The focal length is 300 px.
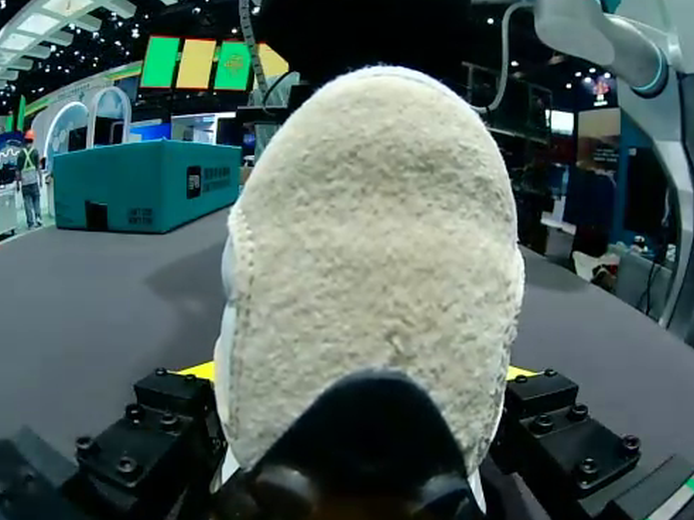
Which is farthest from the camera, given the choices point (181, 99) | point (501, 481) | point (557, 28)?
point (181, 99)

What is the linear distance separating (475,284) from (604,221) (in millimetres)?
3599

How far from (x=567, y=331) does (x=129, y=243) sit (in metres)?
0.511

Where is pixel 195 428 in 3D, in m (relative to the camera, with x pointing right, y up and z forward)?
(-0.039, -0.043, 0.061)

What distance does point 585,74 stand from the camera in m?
2.547

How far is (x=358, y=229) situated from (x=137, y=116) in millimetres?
6120

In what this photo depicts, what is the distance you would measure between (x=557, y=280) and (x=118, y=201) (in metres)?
0.656

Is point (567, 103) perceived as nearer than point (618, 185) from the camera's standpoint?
No

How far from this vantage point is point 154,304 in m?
0.198

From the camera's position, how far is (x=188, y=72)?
13.316 feet

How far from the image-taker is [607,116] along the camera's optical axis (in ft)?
7.482

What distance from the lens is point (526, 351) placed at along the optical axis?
17.4 centimetres

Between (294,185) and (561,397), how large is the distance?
8.6 centimetres

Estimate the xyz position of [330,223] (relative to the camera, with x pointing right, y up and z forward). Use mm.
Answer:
(-3, 7, 55)

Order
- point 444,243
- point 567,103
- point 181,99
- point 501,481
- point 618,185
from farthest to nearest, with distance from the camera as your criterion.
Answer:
point 181,99
point 567,103
point 618,185
point 501,481
point 444,243

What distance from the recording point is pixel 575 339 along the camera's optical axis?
182 mm

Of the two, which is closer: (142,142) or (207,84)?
(142,142)

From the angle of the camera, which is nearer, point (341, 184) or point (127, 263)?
point (341, 184)

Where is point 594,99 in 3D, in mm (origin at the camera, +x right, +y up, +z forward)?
(3188, 2102, 2463)

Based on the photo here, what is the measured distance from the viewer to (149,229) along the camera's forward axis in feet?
1.253

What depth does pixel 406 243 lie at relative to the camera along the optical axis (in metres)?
0.054

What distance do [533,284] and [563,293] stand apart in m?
0.040

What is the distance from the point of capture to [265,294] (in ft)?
0.178
